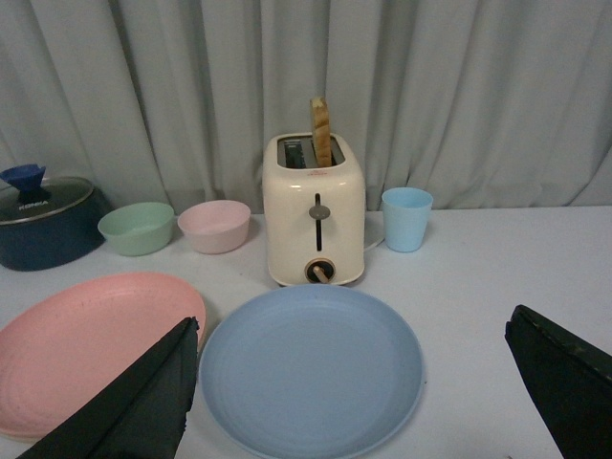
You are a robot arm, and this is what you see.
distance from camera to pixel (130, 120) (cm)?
60.1 centimeters
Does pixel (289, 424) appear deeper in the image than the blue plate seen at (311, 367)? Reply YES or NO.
NO
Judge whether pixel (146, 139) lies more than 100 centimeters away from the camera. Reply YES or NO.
NO
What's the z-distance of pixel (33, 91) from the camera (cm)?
57.5 centimeters
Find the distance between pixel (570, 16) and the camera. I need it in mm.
523 millimeters
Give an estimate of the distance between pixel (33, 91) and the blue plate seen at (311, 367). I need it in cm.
57.9 centimeters
